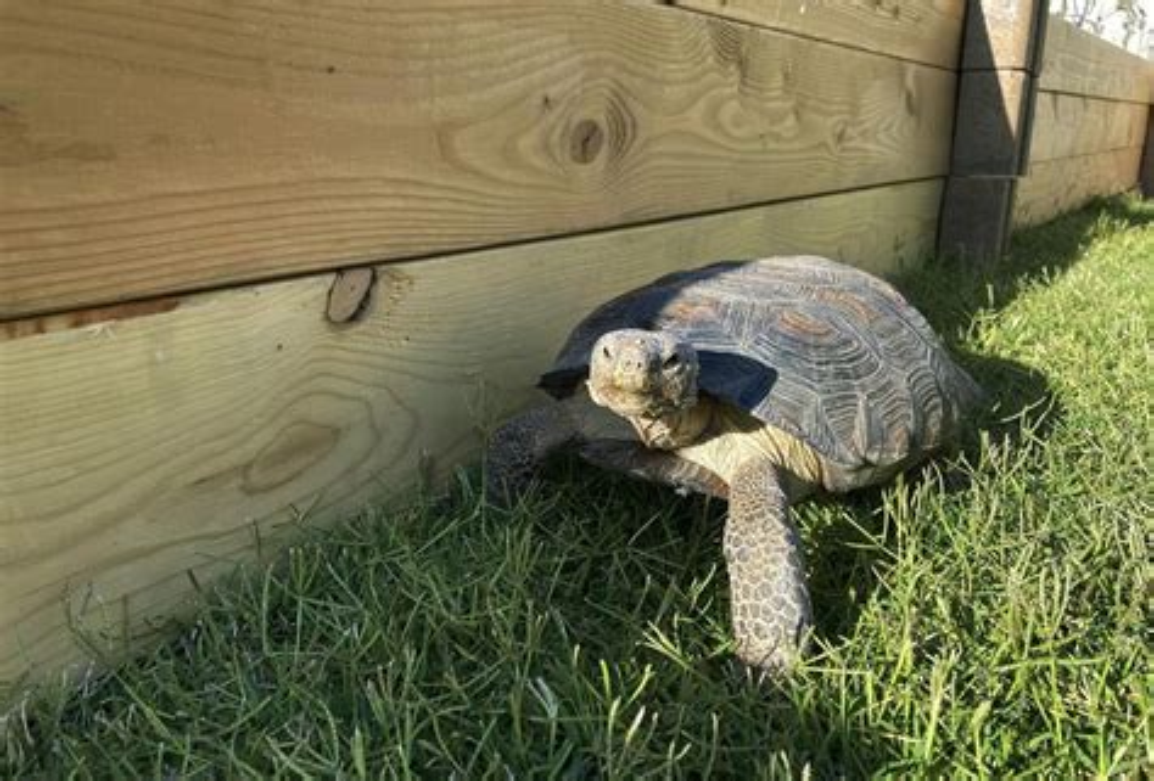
When you look at this picture and think about how far things are from the camera, which would you say is nearer, the tortoise or the surface at x=200, y=110?
the surface at x=200, y=110

In three-dimensional space, how far apart are the surface at x=81, y=368 and the tortoise near x=746, y=412 in millimeters?
342 mm

Please tell me the depth of the surface at x=473, y=144 as seen from the camera. I need it in millimeters.
899 mm

The surface at x=522, y=76 closer than the surface at x=81, y=368? Yes or no?
no

